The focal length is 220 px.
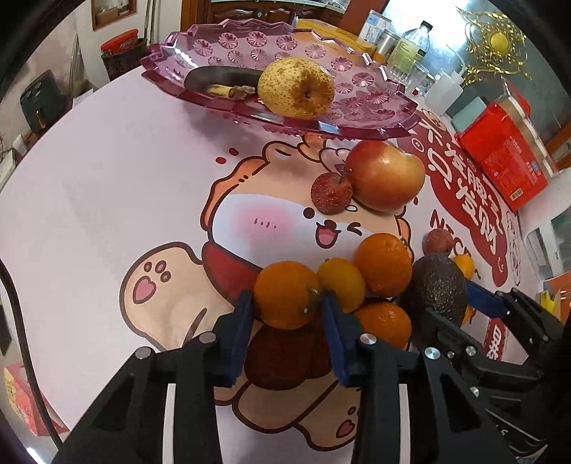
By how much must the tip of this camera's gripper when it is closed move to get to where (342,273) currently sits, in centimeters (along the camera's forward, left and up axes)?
(-0.4, -3.5, 1.6)

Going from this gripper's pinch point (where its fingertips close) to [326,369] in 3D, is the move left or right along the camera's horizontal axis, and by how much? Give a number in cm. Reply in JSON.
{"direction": "right", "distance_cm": 2.9}

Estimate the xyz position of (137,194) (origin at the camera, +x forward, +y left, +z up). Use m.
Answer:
(0.139, 0.113, 0.037)

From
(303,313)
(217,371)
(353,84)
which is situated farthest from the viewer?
(353,84)

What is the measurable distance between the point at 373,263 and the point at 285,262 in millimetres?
55

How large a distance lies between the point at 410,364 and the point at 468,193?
352 mm

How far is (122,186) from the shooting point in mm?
138

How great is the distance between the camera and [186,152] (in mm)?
161

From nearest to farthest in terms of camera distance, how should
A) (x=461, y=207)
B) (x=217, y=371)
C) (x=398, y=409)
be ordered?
(x=398, y=409), (x=217, y=371), (x=461, y=207)

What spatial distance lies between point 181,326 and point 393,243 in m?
0.14

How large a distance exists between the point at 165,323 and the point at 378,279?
13.6 cm

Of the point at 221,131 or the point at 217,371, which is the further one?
the point at 221,131

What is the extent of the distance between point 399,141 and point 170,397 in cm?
36.1

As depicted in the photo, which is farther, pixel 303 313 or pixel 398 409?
pixel 303 313

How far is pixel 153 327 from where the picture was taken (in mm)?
113

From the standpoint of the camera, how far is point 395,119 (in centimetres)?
15.7

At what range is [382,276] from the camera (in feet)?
0.41

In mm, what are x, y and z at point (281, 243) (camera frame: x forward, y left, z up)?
(154, 2, -1)

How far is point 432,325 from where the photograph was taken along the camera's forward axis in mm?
111

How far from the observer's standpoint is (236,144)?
176 millimetres

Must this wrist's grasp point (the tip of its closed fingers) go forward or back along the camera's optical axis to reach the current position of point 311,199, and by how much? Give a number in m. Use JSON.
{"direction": "forward", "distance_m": 0.042}

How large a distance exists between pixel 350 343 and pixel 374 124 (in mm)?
184

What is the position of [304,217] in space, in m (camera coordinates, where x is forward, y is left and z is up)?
(0.165, -0.016, 0.018)

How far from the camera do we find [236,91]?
0.363 ft

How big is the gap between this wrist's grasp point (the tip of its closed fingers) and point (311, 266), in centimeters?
3.4

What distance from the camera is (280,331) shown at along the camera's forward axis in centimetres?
13.2

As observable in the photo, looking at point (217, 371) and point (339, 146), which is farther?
point (339, 146)
